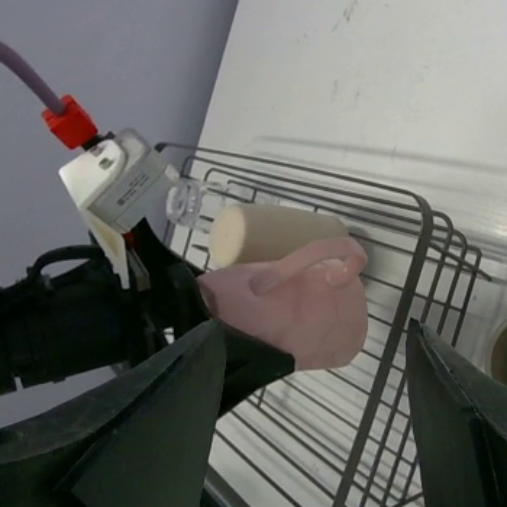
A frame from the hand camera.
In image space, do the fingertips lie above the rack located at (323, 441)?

Yes.

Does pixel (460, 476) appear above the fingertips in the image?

No.

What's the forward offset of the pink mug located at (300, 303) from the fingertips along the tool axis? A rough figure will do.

0.14 m.

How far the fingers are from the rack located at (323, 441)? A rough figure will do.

0.40 m.

